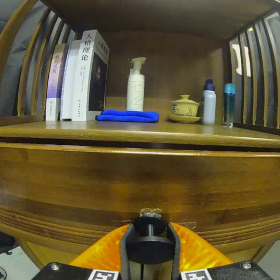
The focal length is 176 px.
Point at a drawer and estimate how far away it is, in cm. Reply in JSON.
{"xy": [145, 189], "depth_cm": 14.8}
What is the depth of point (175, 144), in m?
0.203
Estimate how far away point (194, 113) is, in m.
0.425
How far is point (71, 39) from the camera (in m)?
0.410
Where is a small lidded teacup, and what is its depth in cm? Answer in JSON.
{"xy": [185, 108], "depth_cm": 41.5}
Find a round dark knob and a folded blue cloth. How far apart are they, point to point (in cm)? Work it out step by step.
Round dark knob: pixel (150, 240), depth: about 11.1 cm
Folded blue cloth: pixel (128, 115), depth: about 38.8 cm
Difference in the image plane: about 17.4 cm
Depth difference = 38.8 - 11.1 = 27.7 cm
Straight-line distance = sqrt(difference in the image plane^2 + depth difference^2) = sqrt(17.4^2 + 27.7^2) = 32.7 cm
